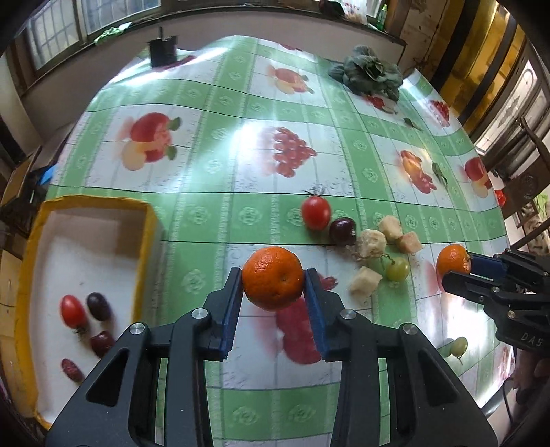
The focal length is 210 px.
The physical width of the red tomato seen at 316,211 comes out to 1.1 in.
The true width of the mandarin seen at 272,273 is 1.3 in.
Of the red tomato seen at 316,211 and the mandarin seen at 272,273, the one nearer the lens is the mandarin.
